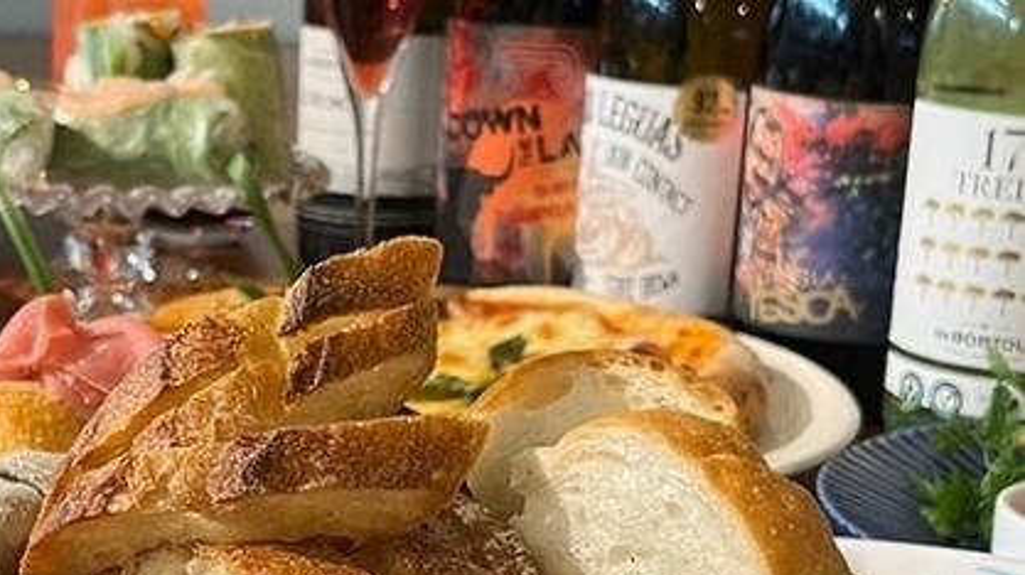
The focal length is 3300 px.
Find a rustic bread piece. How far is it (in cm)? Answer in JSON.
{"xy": [251, 492], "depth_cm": 73.4}
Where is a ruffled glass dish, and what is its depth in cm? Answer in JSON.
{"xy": [99, 217], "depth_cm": 147.1}
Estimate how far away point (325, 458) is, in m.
0.739
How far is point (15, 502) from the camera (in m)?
0.790
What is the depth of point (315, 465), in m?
0.738
